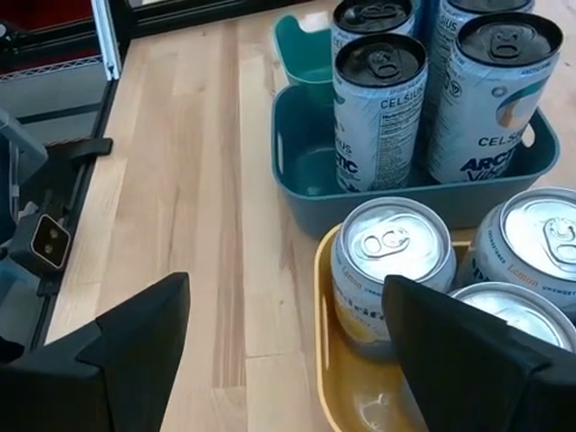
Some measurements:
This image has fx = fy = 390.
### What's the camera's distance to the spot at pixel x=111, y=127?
50.1 cm.

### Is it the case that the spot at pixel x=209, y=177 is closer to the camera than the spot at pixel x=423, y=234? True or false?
False.

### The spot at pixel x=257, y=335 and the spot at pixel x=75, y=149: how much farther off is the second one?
16.0 cm.

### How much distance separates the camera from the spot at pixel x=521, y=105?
24.4 cm.

